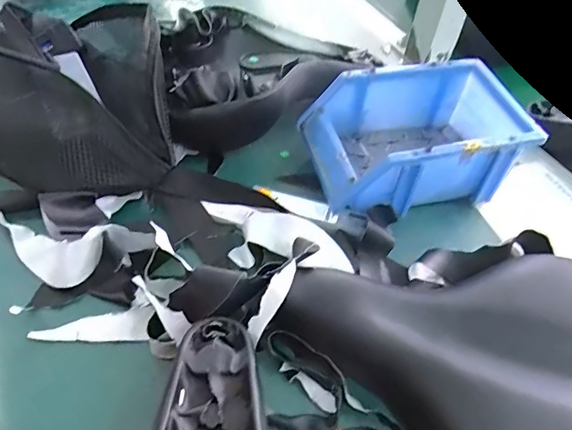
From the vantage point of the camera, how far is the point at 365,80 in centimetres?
43.5

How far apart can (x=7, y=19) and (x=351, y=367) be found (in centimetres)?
50.9

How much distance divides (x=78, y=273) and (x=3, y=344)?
6.6 cm

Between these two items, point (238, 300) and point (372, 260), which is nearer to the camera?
point (238, 300)

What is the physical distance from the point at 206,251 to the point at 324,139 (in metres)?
0.15

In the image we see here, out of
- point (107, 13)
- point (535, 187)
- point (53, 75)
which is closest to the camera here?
point (53, 75)

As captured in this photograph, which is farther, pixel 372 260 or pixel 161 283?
pixel 372 260

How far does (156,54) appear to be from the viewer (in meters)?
0.40

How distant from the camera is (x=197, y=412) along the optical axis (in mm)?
264

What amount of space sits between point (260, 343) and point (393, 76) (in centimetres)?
27.6

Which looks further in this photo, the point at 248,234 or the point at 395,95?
the point at 395,95

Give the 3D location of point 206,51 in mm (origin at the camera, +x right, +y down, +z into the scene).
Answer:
(-82, -169, 483)

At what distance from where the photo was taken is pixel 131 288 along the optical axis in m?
0.35

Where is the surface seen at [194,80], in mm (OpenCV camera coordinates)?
(-78, -116, 403)

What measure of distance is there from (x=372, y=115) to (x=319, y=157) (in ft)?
0.29

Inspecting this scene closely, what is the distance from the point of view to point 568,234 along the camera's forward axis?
41.6 cm

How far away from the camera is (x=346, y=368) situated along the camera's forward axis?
0.30 meters

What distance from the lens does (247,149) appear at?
17.64 inches

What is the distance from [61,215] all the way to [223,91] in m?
0.17

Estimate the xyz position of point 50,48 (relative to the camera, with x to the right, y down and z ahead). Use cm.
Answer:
(-23.7, -16.8, 47.1)

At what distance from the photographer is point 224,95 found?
1.379 ft

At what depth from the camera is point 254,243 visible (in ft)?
1.19

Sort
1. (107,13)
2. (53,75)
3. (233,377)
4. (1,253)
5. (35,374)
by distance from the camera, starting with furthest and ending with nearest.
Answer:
(107,13)
(53,75)
(1,253)
(35,374)
(233,377)
